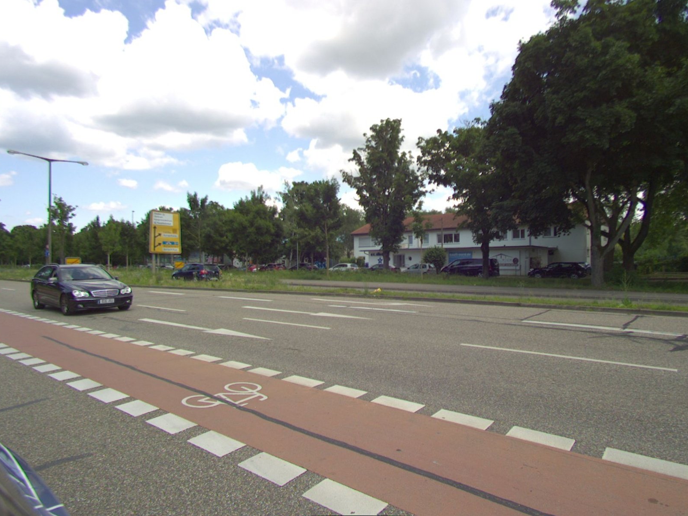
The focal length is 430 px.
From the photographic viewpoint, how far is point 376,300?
50.4 feet

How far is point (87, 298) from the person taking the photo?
42.2ft

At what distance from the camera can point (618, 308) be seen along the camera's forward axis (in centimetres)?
1090

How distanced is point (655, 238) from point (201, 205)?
5586cm

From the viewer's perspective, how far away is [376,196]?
39893 mm

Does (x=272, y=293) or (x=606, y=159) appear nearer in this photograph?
(x=272, y=293)

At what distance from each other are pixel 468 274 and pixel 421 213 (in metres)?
10.2

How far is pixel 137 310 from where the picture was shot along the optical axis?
13691mm

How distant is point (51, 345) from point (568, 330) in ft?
32.2

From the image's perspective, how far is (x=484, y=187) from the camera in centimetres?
2981

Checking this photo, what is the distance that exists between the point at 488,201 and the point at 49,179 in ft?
116

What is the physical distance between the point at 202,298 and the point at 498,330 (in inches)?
516

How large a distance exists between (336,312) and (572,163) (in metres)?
15.4

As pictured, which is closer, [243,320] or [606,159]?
[243,320]

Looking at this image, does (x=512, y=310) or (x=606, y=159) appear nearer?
(x=512, y=310)

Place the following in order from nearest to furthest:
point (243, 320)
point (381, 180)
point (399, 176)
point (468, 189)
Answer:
point (243, 320) < point (468, 189) < point (399, 176) < point (381, 180)

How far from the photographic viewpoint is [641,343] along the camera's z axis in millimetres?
6950

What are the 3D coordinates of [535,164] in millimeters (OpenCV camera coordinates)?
(8900, -4232, 19498)

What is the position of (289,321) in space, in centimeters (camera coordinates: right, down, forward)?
(-130, 150, 1047)

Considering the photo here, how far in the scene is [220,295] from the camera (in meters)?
19.3

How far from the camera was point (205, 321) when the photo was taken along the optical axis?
10798 millimetres

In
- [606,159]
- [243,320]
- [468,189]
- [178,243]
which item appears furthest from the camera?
[178,243]

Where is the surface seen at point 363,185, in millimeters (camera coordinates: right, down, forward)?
(1967, -6791, 41053)
